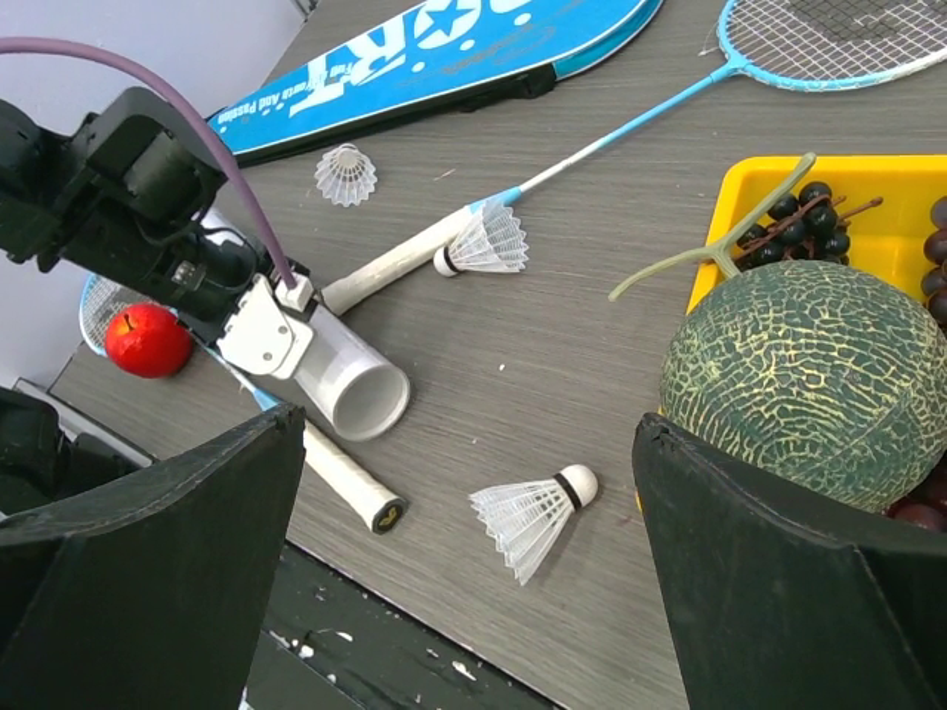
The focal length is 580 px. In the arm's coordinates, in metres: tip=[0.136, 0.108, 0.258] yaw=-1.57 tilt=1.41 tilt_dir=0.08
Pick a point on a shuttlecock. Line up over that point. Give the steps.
Shuttlecock: pixel (524, 516)
Going straight down, the gripper lands at: (650, 572)
Offset right in the image ~ -0.063 m
Offset up in the image ~ 0.029 m
Image right, in the arm's axes = (cos(yaw), sin(yaw)) = (cos(-1.57), sin(-1.57)) = (0.001, -1.000)
Image up, in the arm's axes = (-sin(yaw), cos(yaw)) = (1.000, 0.001)
Move = offset right * image right + offset up * image up = -0.063 * (0.001, -1.000) + 0.029 * (1.000, 0.001) = (0.029, 0.063) m
New position = tip + move = (0.136, 0.108) + (0.029, 0.063) = (0.165, 0.171) m
Length of the move = sqrt(0.029**2 + 0.063**2) = 0.069 m
Lined up before the move (within 0.02 m)? 0.069 >= 0.02, so no
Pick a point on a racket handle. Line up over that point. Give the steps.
Racket handle: pixel (366, 496)
Going straight down, the gripper lands at: (650, 572)
Offset right in the image ~ -0.191 m
Offset up in the image ~ 0.060 m
Image right, in the arm's axes = (cos(yaw), sin(yaw)) = (cos(-1.57), sin(-1.57)) = (0.001, -1.000)
Image up, in the arm's axes = (-sin(yaw), cos(yaw)) = (1.000, 0.001)
Move = offset right * image right + offset up * image up = -0.191 * (0.001, -1.000) + 0.060 * (1.000, 0.001) = (0.060, 0.191) m
New position = tip + move = (0.136, 0.108) + (0.060, 0.191) = (0.196, 0.299) m
Length of the move = sqrt(0.060**2 + 0.191**2) = 0.200 m
Lined up before the move (within 0.02 m)? 0.200 >= 0.02, so no
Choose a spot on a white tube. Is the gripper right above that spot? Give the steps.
White tube: pixel (357, 388)
Going straight down, the gripper lands at: (650, 572)
Offset right in the image ~ -0.191 m
Offset up in the image ~ 0.137 m
Image right, in the arm's axes = (cos(yaw), sin(yaw)) = (cos(-1.57), sin(-1.57)) = (0.001, -1.000)
Image up, in the arm's axes = (-sin(yaw), cos(yaw)) = (1.000, 0.001)
Move = offset right * image right + offset up * image up = -0.191 * (0.001, -1.000) + 0.137 * (1.000, 0.001) = (0.137, 0.191) m
New position = tip + move = (0.136, 0.108) + (0.137, 0.191) = (0.273, 0.299) m
Length of the move = sqrt(0.137**2 + 0.191**2) = 0.235 m
Lined up (within 0.02 m)? 0.235 >= 0.02, so no
